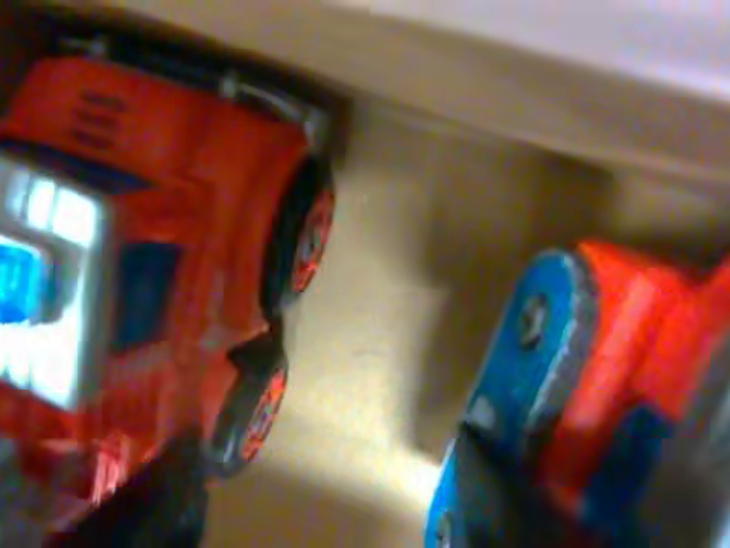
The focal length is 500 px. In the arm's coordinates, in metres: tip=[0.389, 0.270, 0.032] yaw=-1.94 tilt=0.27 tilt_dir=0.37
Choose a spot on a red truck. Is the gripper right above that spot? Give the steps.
Red truck: at (95, 289)
Spot straight below the gripper: (344, 370)
Offset right in the image ≈ -0.023 m
Offset up in the image ≈ 0.039 m
Image right, in the arm's axes = (cos(yaw), sin(yaw)) = (cos(-1.94), sin(-1.94)) = (-0.361, -0.933)
Image up, in the arm's axes = (-sin(yaw), cos(yaw)) = (0.933, -0.361)
Move = offset right * image right + offset up * image up = -0.023 * (-0.361, -0.933) + 0.039 * (0.933, -0.361) = (0.045, 0.007) m
Goal = tip + move = (0.389, 0.270) + (0.045, 0.007) = (0.434, 0.277) m
Distance to move = sqrt(0.045^2 + 0.007^2) = 0.046 m
Lined up (within 0.02 m)? 0.046 >= 0.02, so no
